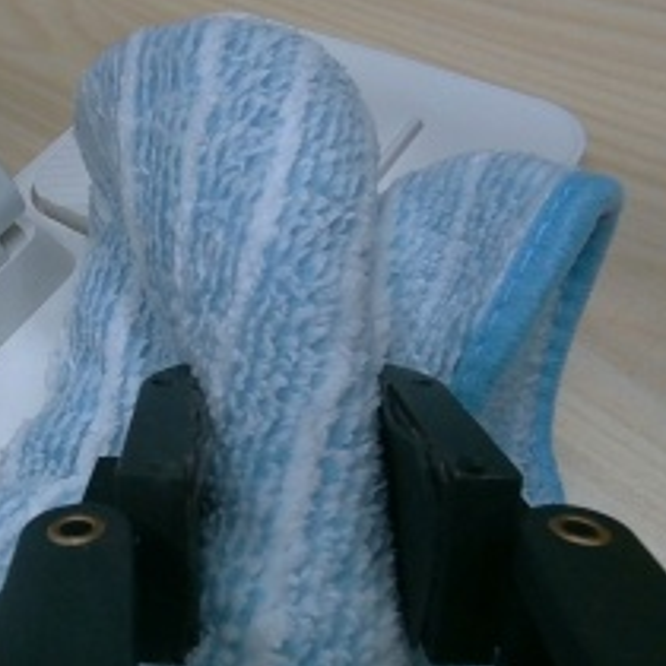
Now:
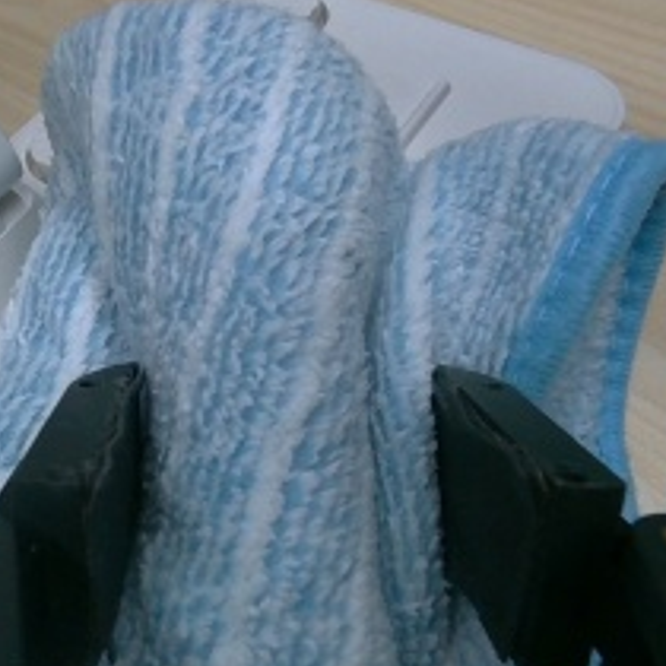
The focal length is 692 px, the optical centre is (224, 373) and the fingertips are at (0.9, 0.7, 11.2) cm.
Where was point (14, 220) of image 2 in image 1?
[17, 250]
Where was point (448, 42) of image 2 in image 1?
[422, 82]
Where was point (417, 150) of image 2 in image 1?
[386, 180]
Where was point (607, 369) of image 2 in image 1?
[539, 383]
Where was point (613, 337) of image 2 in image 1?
[546, 355]
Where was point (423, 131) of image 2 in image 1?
[397, 163]
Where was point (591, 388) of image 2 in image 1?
[526, 400]
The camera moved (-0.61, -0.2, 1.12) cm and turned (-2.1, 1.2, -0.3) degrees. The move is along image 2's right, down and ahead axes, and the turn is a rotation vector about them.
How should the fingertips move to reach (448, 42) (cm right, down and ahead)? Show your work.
Match in image 1: (422, 82)
Lens distortion: small
Without the rotation = (422, 82) rotated by (2.1, -1.2, 0.3) degrees = (411, 54)
Parallax in x = 411 − 448 = -37 px
Pixels from centre = 411 − 224 = 187 px
Depth = (focal length × move right − pixels from centre × move ahead) / parallax = (692 × (-0.61) − 187 × 1.12) / (-37) = (-422.12 − 209.44) / (-37) = -631.56 / (-37) = 17.1 cm
Right of the camera = (x − centre x) × depth / focal length = (448 − 224) × 17.1 / 692 = 5.5 cm
Down from the camera = (y − centre y) × depth / focal length = (42 − 373) × 17.1 / 692 = -8.2 cm
Offset = (right, down, depth) − fingertips = (5.5, -8.2, 17.1) − (0.9, 0.7, 11.2) = (4.6, -8.9, 5.9) cm
Between the fingers? no
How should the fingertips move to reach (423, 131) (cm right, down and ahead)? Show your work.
Match in image 1: (397, 163)
Lens distortion: small
Without the rotation = (397, 163) rotated by (2.1, -1.2, 0.3) degrees = (385, 137)
Parallax in x = 385 − 423 = -38 px
Pixels from centre = 385 − 224 = 161 px
Depth = (focal length × move right − pixels from centre × move ahead) / parallax = (692 × (-0.61) − 161 × 1.12) / (-38) = (-422.12 − 180.32) / (-38) = -602.44 / (-38) = 15.9 cm
Right of the camera = (x − centre x) × depth / focal length = (423 − 224) × 15.9 / 692 = 4.6 cm
Down from the camera = (y − centre y) × depth / focal length = (131 − 373) × 15.9 / 692 = -5.6 cm
Offset = (right, down, depth) − fingertips = (4.6, -5.6, 15.9) − (0.9, 0.7, 11.2) = (3.7, -6.3, 4.7) cm
Between the fingers? no
